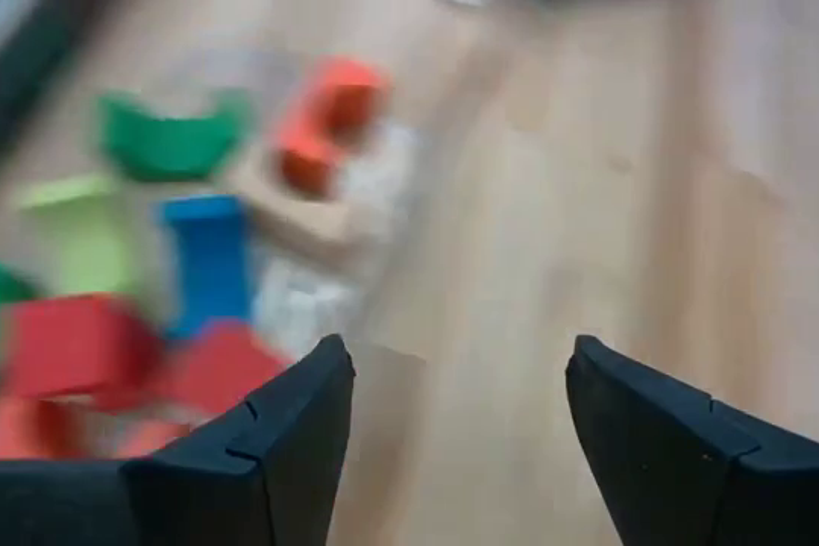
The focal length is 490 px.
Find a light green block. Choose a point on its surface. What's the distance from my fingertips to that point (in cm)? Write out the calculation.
Where the fingertips would meet: at (458, 363), depth ≈ 11.0 cm
Light green block: at (76, 211), depth ≈ 19.4 cm
Ahead = object depth − fingertip depth = 19.4 − 11.0 = 8.4 cm
Right of the fingertips ≈ -14.4 cm
Down from the fingertips ≈ -4.5 cm
Straight-line distance = √(ahead² + right² + down²) = √(8.4² + (-14.4)² + (-4.5)²) = 17.3 cm
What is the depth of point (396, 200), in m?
0.256
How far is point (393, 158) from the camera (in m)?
0.264
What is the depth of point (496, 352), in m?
0.237
